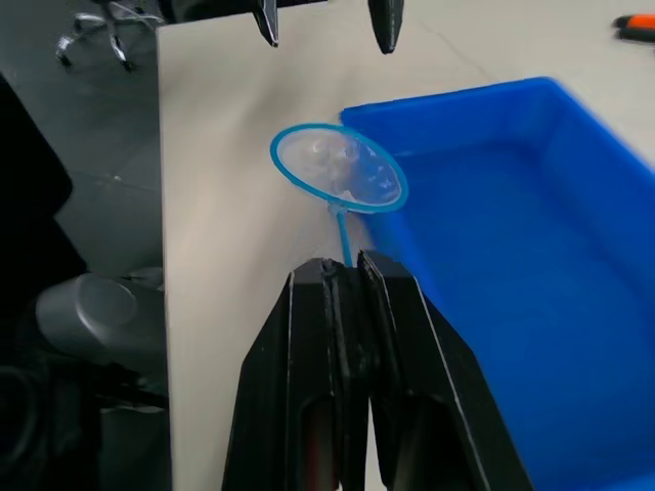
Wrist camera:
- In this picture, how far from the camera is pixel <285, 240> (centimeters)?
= 31.7
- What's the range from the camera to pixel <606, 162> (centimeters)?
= 28.8
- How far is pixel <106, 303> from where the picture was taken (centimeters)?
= 39.9
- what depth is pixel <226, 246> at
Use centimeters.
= 32.2
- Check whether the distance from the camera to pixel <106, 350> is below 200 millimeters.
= nope
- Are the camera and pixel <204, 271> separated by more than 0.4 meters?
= nope
